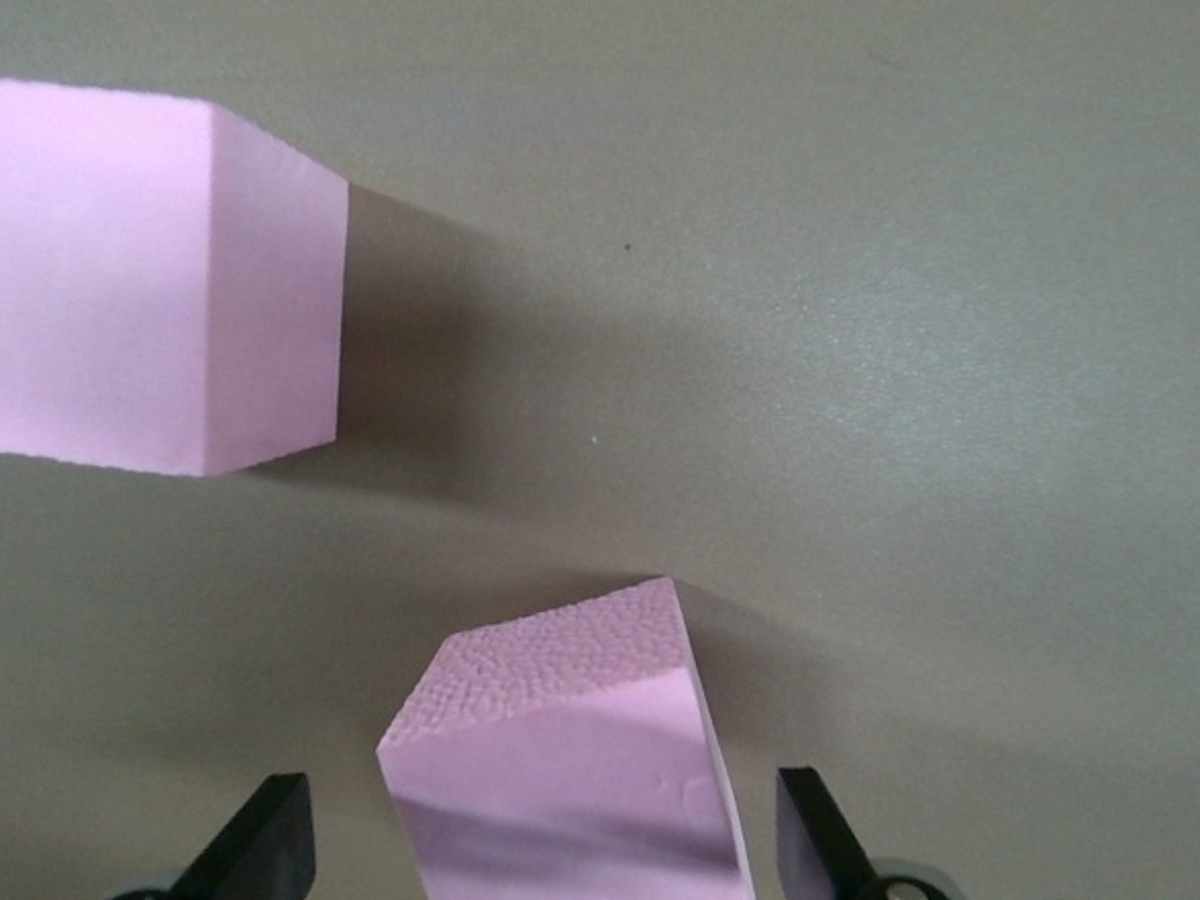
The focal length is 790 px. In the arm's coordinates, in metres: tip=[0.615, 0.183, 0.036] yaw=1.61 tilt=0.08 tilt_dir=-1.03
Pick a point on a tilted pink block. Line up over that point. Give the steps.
Tilted pink block: at (564, 819)
Going straight down, the gripper lands at: (546, 780)
Error right in the image ≈ 0.006 m
Error up in the image ≈ 0.005 m (measured in the arm's xy plane; from this camera angle, the point appears below the landing spot)
Image right, in the arm's axes = (cos(yaw), sin(yaw)) = (cos(1.61), sin(1.61)) = (-0.039, 0.999)
Image up, in the arm's axes = (-sin(yaw), cos(yaw)) = (-0.999, -0.039)
Move = error right × image right + error up × image up = 0.006 × (-0.039, 0.999) + 0.005 × (-0.999, -0.039) = (-0.005, 0.006) m
Target = tip + move = (0.615, 0.183) + (-0.005, 0.006) = (0.610, 0.189) m
Length of the move = √((-0.005)² + 0.006²) = 0.008 m
Lined up before moving (within 0.02 m)? 0.008 < 0.02, so yes
